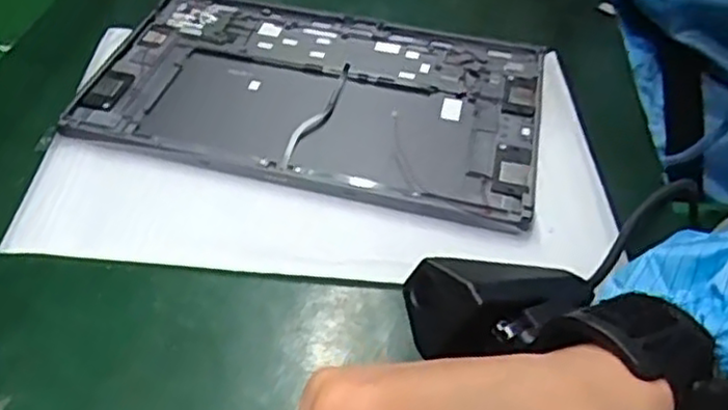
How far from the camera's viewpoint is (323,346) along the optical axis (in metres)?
0.307

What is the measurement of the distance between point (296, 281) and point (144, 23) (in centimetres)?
23.1

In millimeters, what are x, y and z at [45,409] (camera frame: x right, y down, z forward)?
(-123, 79, 274)

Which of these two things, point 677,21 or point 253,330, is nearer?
point 253,330

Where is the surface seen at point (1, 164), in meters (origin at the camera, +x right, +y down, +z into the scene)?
(-0.187, -0.021, 0.362)

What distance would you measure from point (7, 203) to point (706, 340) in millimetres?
303

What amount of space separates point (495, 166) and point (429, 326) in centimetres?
15.7

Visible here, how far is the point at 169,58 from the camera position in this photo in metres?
0.443

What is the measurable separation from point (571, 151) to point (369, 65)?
0.132 metres

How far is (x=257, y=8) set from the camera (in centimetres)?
49.1

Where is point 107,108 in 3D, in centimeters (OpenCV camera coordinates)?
(-14.4, -5.4, 40.0)

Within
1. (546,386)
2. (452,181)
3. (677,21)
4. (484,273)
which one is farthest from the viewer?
(677,21)

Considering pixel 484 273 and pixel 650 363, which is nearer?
pixel 650 363

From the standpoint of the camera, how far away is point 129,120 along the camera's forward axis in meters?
0.394

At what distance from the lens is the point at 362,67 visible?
453mm

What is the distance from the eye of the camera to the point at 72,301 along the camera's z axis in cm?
30.9

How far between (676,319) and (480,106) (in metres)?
0.225

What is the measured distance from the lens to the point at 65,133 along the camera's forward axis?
0.379 metres

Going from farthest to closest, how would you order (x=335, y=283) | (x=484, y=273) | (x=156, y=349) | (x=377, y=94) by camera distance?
(x=377, y=94)
(x=335, y=283)
(x=156, y=349)
(x=484, y=273)

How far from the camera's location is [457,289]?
25.3 cm

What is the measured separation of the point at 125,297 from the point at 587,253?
21.0 centimetres

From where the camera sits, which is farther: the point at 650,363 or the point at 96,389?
the point at 96,389

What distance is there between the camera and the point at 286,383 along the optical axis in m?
0.294
